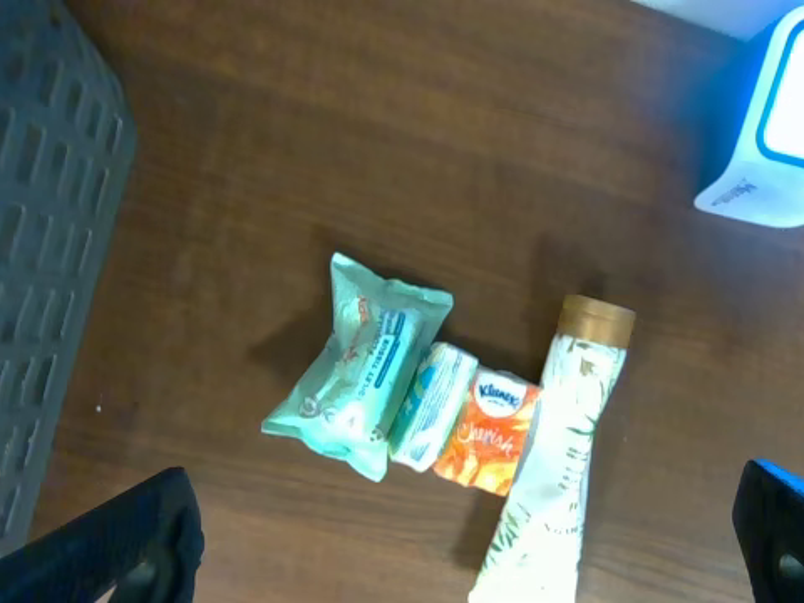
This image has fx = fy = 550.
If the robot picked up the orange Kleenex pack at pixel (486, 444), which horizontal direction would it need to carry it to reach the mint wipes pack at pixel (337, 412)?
left
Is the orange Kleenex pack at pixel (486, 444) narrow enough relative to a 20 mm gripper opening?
no
